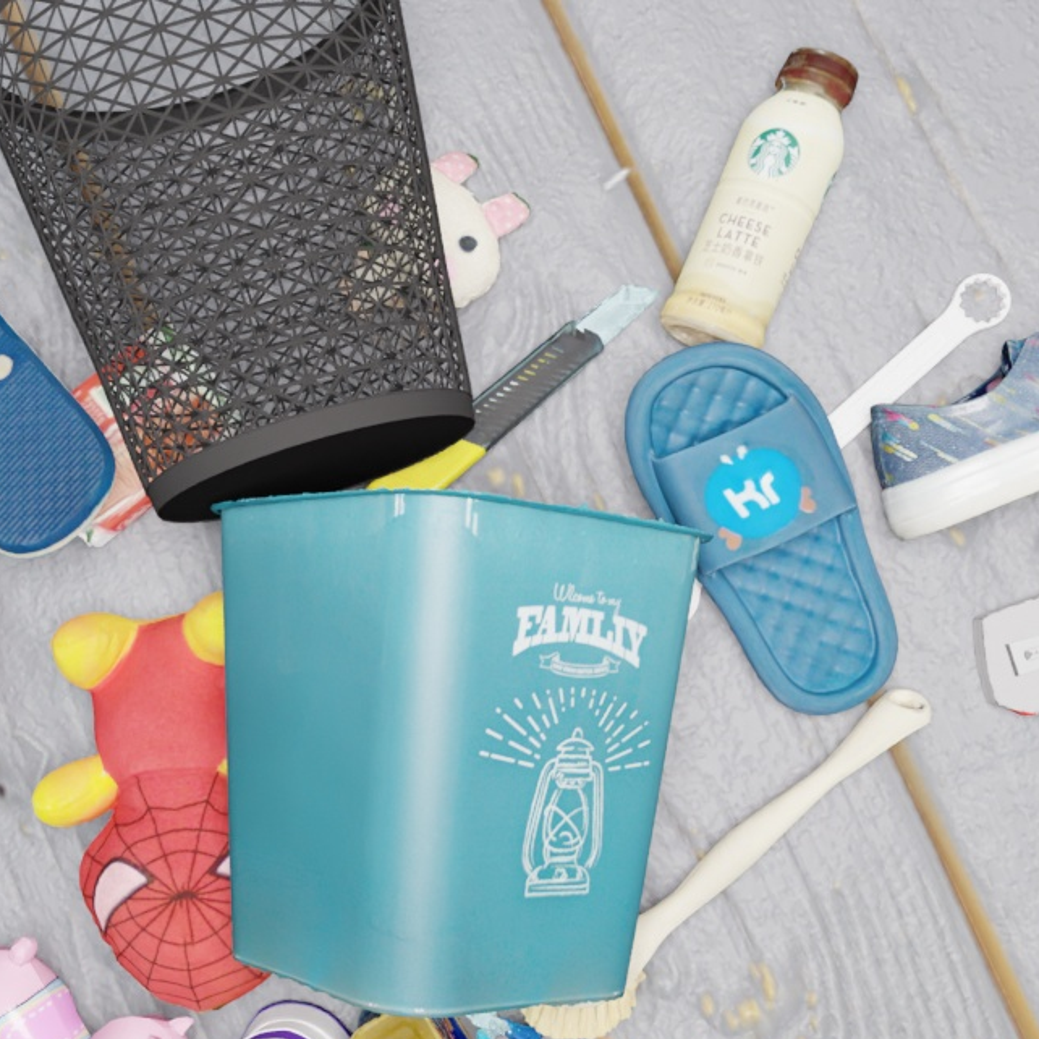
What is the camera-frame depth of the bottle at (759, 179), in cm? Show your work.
Opposite edges: (830, 52), (703, 343)
Physical span parallel to the image plane ≈ 17.0 cm
Span in pixels = sqrt((830 - 703)^2 + (343 - 52)^2) = 318 px
Focal length ≈ 1490 px
Depth = focal length * physical span / span in pixels = 1490 * 17.0 / 318 = 79.7 cm
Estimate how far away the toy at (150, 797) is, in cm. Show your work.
Opposite edges: (115, 614), (163, 1001)
Physical span parallel to the image plane ≈ 20.8 cm
Span in pixels = sqrt((163 - 115)^2 + (1001 - 614)^2) = 390 px
Depth = focal length * physical span / span in pixels = 1490 * 20.8 / 390 = 79.5 cm
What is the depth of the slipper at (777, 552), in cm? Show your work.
Opposite edges: (665, 357), (876, 693)
Physical span parallel to the image plane ≈ 20.7 cm
Span in pixels = sqrt((876 - 665)^2 + (693 - 357)^2) = 397 px
Depth = focal length * physical span / span in pixels = 1490 * 20.7 / 397 = 77.7 cm
